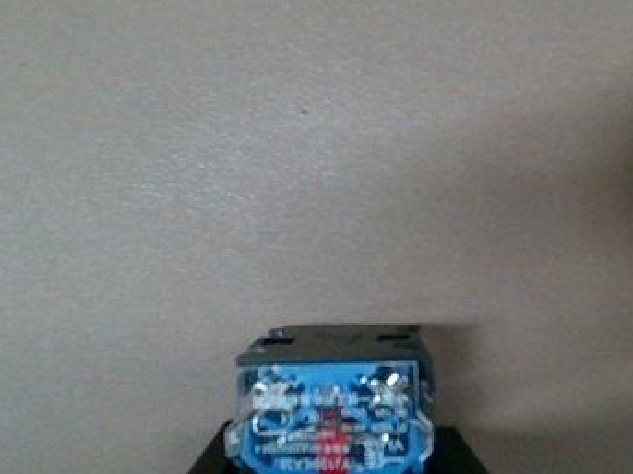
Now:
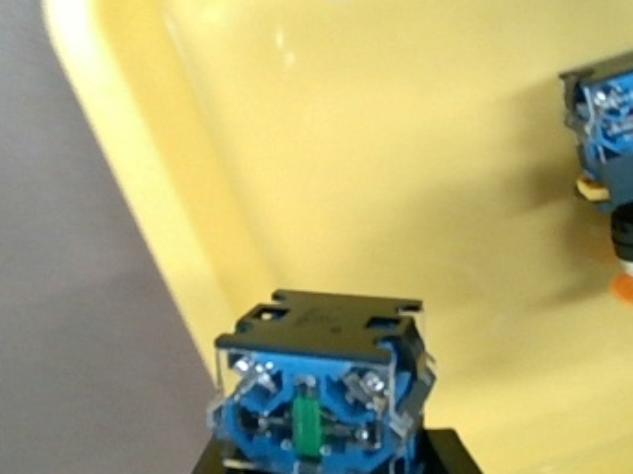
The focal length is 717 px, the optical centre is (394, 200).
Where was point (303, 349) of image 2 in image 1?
moved
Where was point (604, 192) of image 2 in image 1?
out of view
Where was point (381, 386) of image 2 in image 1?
moved
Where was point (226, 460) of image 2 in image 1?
on the gripper
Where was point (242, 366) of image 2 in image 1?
moved
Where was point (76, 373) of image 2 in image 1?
out of view
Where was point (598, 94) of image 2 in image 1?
out of view
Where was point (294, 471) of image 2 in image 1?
moved
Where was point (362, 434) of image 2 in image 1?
moved
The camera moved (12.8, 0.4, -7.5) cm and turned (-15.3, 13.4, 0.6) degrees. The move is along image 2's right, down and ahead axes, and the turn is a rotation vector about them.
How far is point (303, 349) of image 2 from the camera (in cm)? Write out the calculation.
Match in image 1: it moved, so can't triangulate
Depth by eye ≈ 12.9 cm
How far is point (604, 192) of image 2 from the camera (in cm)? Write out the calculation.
Match in image 1: out of view, so can't triangulate
Depth by eye ≈ 22.1 cm
